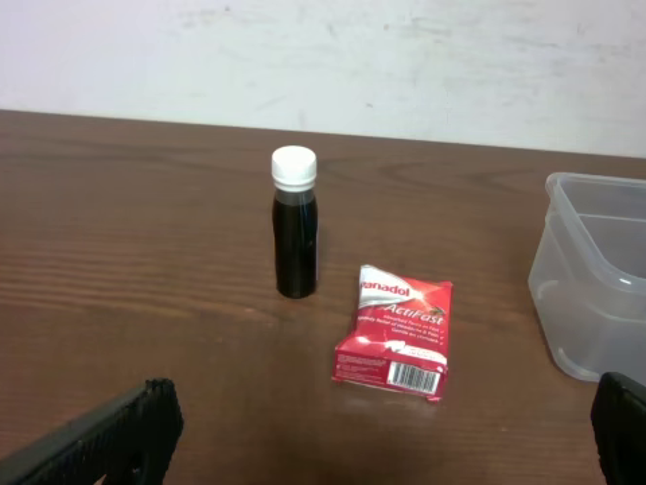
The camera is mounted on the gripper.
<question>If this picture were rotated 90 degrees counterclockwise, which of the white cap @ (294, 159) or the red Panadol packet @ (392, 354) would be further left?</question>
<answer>the white cap</answer>
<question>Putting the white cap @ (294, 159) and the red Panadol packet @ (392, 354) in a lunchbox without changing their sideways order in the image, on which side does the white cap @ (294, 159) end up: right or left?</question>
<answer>left</answer>
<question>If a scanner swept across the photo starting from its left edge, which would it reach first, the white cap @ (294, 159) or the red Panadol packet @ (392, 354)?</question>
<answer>the white cap</answer>
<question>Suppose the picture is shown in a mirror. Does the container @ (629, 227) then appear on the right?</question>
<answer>no</answer>
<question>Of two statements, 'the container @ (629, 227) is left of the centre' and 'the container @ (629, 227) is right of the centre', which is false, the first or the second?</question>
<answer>the first</answer>
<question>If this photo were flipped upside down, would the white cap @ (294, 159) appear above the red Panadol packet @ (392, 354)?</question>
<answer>no</answer>
